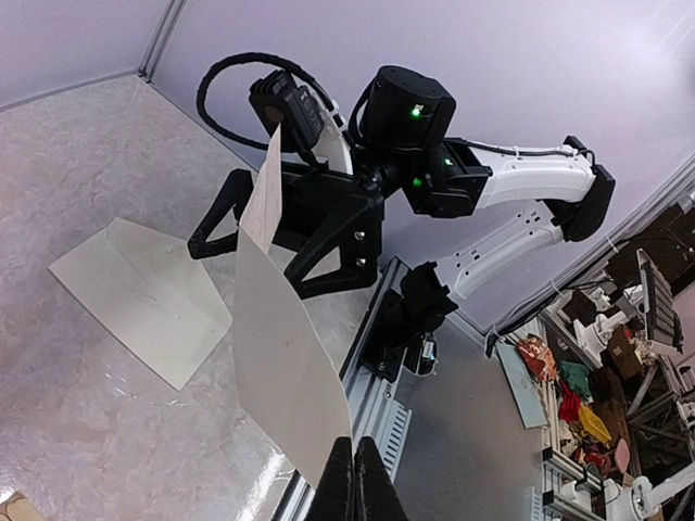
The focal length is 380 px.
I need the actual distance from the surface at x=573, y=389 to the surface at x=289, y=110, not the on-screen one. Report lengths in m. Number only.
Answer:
2.998
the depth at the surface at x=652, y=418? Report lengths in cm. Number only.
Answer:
241.4
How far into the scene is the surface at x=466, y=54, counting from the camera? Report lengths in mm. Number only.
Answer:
579
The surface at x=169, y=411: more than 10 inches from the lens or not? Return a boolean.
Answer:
true
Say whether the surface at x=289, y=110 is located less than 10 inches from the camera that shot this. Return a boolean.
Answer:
true
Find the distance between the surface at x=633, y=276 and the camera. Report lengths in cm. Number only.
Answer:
66.1
